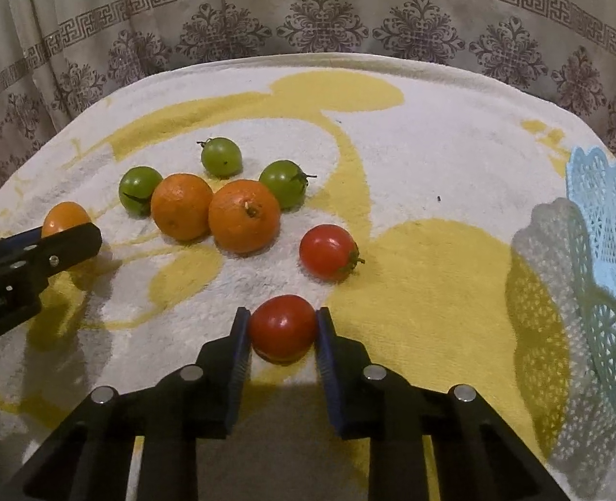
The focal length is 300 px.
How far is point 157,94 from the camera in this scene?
0.318 metres

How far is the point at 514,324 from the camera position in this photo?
12.1cm

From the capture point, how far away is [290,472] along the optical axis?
93mm

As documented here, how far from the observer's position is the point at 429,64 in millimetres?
303

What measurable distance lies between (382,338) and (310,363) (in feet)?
0.111

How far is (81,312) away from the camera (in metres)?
0.138

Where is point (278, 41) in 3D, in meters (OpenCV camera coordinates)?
(-0.039, -0.334, 0.391)

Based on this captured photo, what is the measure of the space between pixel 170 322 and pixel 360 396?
0.105 meters

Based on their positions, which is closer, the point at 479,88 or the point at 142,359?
the point at 142,359

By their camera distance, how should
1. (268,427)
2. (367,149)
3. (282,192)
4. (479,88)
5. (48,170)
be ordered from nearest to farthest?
(268,427) < (282,192) < (367,149) < (48,170) < (479,88)

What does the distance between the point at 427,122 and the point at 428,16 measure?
0.248m

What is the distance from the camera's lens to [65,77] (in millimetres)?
350

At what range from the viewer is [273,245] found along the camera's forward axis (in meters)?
0.165

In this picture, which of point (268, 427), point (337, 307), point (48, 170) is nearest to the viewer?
point (268, 427)

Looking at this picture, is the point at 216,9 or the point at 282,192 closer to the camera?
the point at 282,192

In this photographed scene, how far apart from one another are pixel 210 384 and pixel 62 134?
1.528ft

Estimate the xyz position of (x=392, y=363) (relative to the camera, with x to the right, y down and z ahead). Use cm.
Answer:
(3.7, 4.9, 12.0)

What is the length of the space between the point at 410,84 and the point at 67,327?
40.3 cm

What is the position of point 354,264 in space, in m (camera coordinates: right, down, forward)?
(0.022, 0.006, 0.141)

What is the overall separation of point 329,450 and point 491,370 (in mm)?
80

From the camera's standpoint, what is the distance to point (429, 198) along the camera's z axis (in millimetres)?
180

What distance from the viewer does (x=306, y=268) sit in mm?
147

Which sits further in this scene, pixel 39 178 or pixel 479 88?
pixel 479 88
